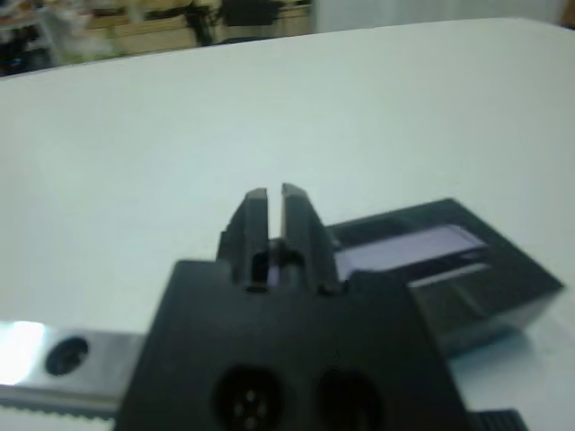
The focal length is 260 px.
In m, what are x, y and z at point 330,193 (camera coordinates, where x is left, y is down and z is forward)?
(-0.033, -0.014, 0.156)

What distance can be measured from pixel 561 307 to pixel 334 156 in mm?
134

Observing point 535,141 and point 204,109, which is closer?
point 535,141

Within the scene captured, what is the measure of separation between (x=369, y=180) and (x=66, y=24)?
2.84 meters

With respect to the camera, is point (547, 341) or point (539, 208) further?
point (539, 208)

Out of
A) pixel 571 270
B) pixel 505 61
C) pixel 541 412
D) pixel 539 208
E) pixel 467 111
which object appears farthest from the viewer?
pixel 505 61

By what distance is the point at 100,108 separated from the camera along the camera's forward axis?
0.852ft

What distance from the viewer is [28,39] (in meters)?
2.62

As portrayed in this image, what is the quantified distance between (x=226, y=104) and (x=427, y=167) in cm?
18.1

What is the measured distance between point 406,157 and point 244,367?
0.568 ft

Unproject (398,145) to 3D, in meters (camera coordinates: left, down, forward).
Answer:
(-0.087, -0.050, 0.184)

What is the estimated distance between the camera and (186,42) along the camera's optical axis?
2.17m

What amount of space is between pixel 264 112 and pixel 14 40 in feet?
12.82

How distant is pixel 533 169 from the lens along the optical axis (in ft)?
0.52

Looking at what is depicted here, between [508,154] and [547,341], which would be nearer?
[547,341]

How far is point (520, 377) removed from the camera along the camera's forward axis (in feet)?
0.27

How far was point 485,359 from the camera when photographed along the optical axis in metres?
0.09

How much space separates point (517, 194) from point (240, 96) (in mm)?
232

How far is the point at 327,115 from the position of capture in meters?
0.23

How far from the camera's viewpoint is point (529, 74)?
0.911 ft

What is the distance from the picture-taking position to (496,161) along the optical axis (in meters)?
0.17

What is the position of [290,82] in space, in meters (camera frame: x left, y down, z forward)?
(-0.018, -0.146, 0.285)

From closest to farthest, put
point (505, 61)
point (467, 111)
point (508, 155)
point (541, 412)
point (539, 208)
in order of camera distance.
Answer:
1. point (541, 412)
2. point (539, 208)
3. point (508, 155)
4. point (467, 111)
5. point (505, 61)
